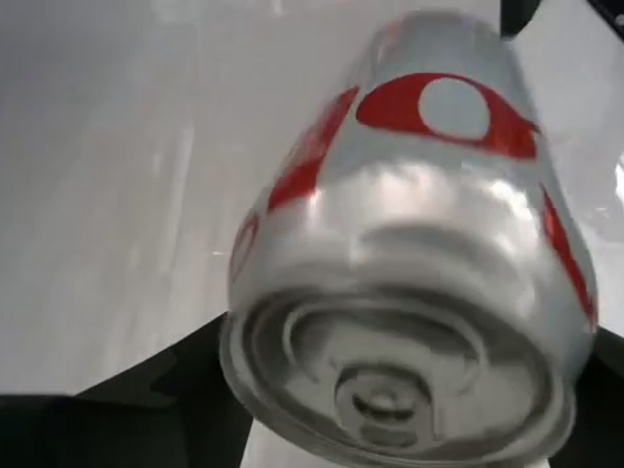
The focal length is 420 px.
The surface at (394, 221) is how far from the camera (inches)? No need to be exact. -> Approximately 2 inches.
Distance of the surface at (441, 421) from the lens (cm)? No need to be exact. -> Looks like 7 centimetres.
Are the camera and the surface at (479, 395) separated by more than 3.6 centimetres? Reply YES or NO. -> YES
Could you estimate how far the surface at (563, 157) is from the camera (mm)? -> About 275 millimetres.
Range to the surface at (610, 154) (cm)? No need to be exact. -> It's about 28 centimetres away.
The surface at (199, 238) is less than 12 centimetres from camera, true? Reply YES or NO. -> NO
